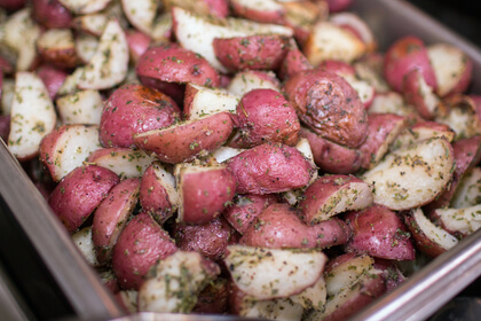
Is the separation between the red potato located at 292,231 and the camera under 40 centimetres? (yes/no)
Yes
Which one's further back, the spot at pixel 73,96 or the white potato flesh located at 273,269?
The spot at pixel 73,96
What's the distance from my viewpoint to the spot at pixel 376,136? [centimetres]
35.9 centimetres
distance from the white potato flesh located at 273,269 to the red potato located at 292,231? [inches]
1.0 inches
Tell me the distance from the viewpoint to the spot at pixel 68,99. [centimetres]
36.0 centimetres
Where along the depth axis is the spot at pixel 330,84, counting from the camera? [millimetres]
337 millimetres
